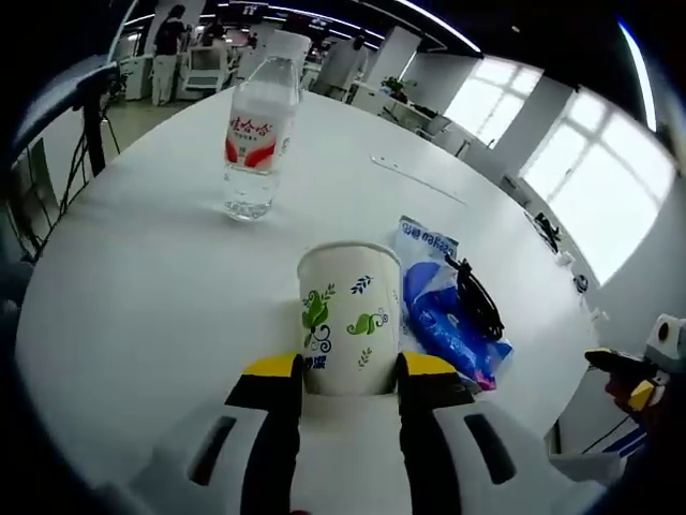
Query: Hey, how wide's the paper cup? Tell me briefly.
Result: To fit around the paper cup, the fingers should spread 51 mm.
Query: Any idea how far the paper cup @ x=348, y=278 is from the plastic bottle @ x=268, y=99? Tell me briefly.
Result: A string stretched from the paper cup @ x=348, y=278 to the plastic bottle @ x=268, y=99 would measure 136 mm.
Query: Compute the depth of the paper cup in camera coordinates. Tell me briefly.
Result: The distance from the camera to the paper cup is 113 mm.
